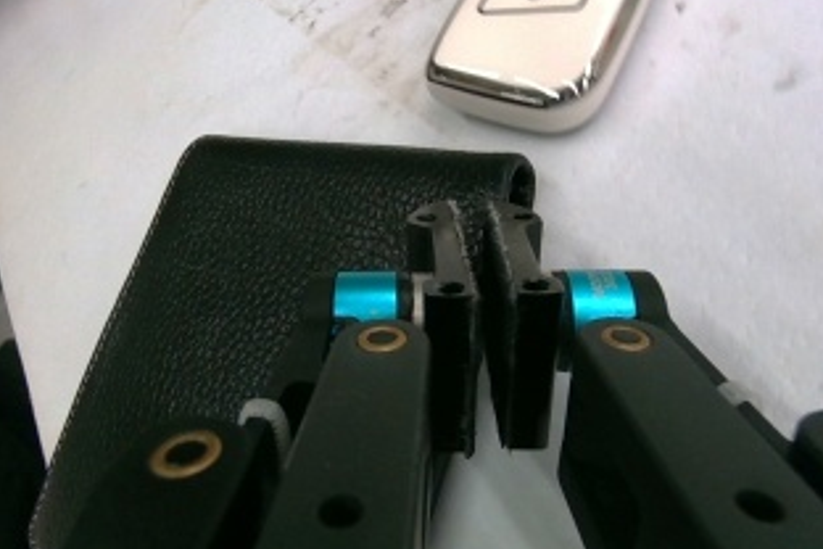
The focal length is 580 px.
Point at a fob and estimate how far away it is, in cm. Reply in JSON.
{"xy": [544, 38], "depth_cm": 11.9}
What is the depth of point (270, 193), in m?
0.136
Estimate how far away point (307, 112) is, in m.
0.171
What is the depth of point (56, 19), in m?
0.281
